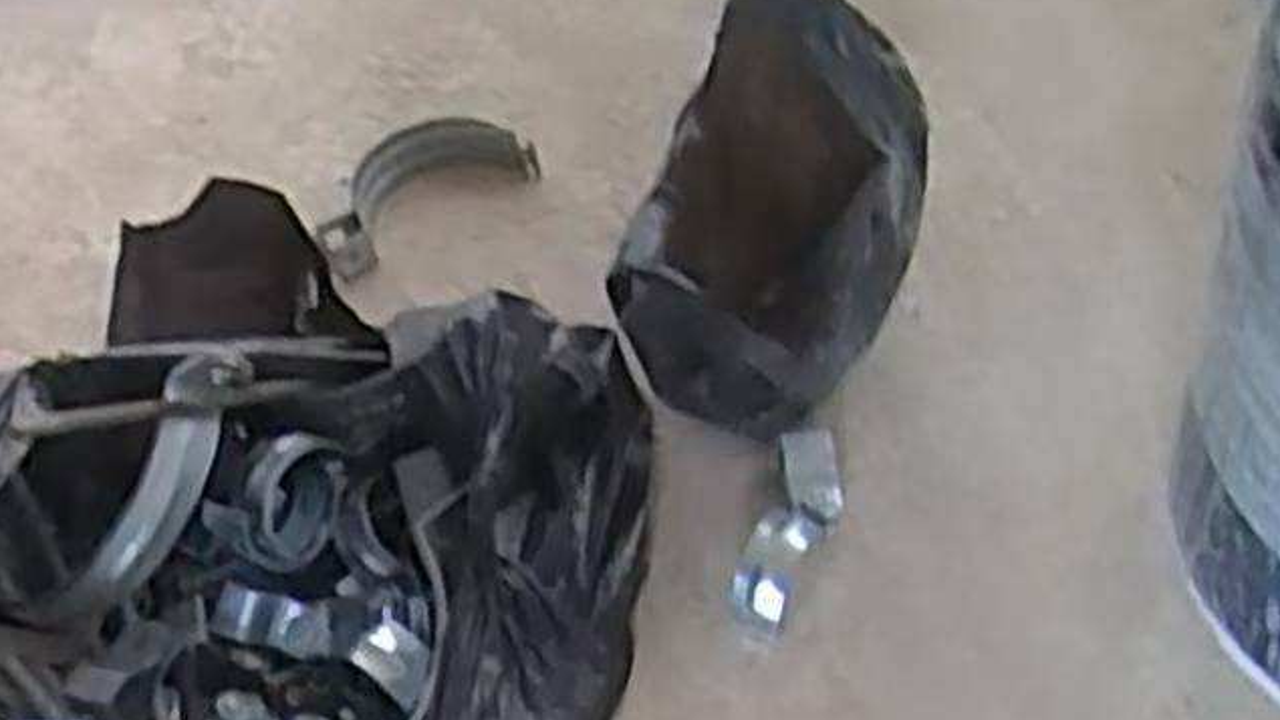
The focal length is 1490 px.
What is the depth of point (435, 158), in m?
0.783
